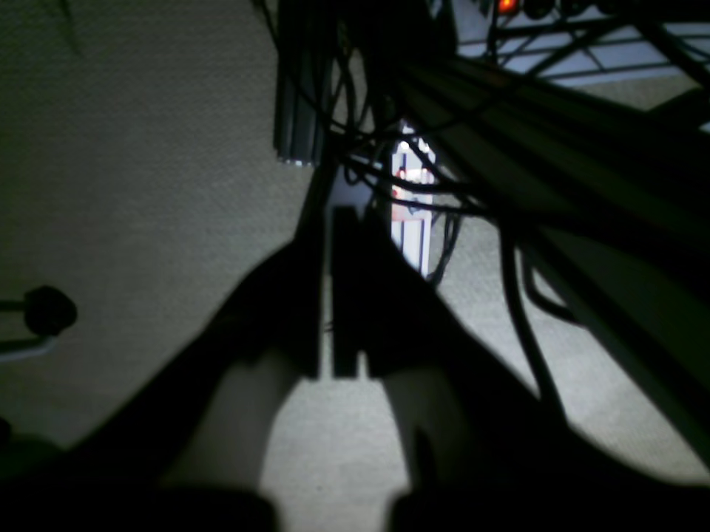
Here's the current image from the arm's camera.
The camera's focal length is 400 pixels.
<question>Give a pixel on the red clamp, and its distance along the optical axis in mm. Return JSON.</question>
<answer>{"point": null, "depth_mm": null}</answer>
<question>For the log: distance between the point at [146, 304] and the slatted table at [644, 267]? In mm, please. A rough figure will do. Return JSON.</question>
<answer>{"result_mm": null}</answer>
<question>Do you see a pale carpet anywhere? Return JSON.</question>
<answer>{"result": true}</answer>
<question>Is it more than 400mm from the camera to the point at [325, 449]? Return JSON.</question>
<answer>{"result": true}</answer>
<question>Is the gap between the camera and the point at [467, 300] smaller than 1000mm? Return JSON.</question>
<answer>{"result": true}</answer>
